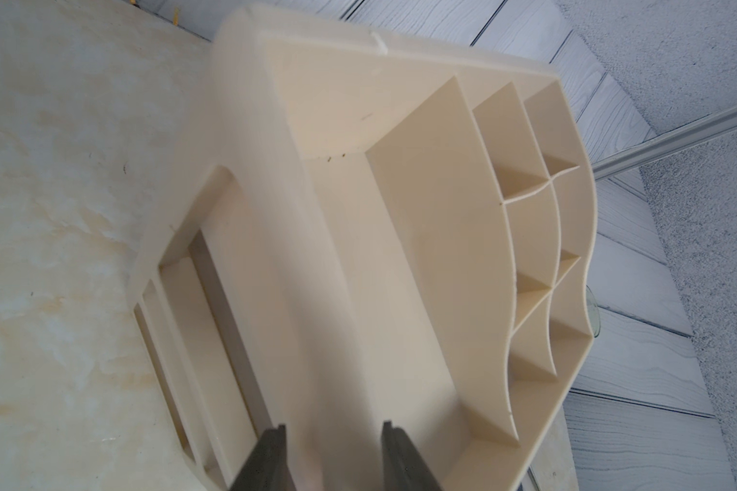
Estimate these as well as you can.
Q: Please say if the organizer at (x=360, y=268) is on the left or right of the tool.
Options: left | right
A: right
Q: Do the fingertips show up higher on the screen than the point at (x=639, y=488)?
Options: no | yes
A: yes
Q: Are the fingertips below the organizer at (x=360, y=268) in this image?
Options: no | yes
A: yes
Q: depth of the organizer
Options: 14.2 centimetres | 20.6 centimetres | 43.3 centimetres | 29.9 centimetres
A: 14.2 centimetres
